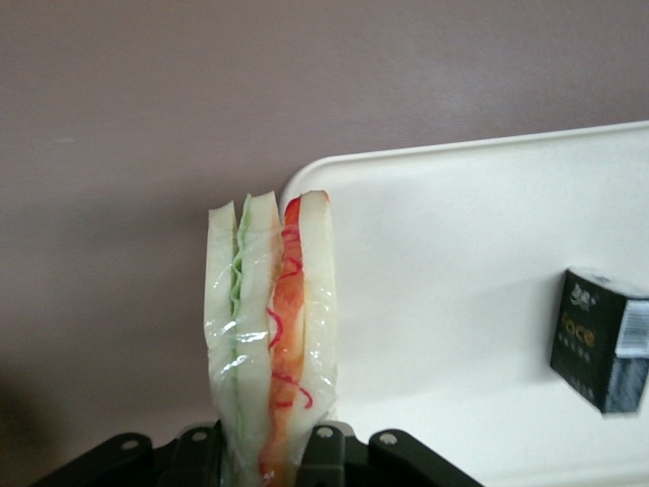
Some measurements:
Operator: From where this photo was taken, how far away is the cream tray at <455, 254> (centimetres)?
Robot: 24.8
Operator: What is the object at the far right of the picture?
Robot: A small black box with printed lettering
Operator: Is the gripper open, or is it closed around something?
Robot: Closed around an item
Operator: How much distance separates the camera from the sandwich at <270, 325> (centimetres)?
Robot: 11.9
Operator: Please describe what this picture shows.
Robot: A black gripper holds a plastic-wrapped sandwich with red and green fillings beside a white tray, on which a small dark printed box rests.
Operator: the depth at the spot at <518, 366> (centimetres)?
Robot: 26.7
